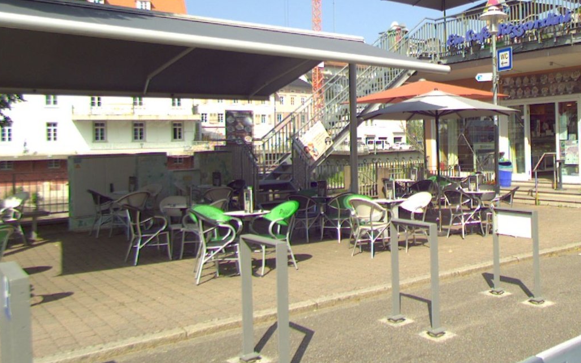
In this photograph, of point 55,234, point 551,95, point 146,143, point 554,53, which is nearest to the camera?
point 55,234

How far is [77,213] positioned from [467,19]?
10.8 metres

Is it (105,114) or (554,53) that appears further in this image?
(105,114)

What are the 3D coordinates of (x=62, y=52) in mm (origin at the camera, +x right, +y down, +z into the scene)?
(-3418, -1914, 9142)

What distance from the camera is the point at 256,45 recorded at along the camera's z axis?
21.3ft

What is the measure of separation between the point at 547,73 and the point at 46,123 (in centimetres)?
5314

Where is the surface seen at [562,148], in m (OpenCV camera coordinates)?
(6.98, -0.78, 13.56)

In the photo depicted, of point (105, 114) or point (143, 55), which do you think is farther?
point (105, 114)

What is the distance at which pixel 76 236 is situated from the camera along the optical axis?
34.6 feet

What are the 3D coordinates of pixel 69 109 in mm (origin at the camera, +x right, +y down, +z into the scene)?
(-20908, -6803, 58037)

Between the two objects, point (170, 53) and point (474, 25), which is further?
point (474, 25)

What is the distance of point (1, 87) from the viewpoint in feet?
34.6

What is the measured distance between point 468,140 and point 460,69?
219cm

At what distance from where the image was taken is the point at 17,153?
56.5 metres

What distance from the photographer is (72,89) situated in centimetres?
1107

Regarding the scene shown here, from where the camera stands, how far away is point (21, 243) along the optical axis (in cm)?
1001

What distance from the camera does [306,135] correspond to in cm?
1373

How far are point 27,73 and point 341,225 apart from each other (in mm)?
5739

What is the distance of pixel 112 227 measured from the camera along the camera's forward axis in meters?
10.5

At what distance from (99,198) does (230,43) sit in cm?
512

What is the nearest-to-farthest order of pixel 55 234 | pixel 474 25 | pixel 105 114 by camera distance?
pixel 55 234 → pixel 474 25 → pixel 105 114

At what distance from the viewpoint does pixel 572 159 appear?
13.4 metres

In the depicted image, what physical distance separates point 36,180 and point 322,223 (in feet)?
18.0
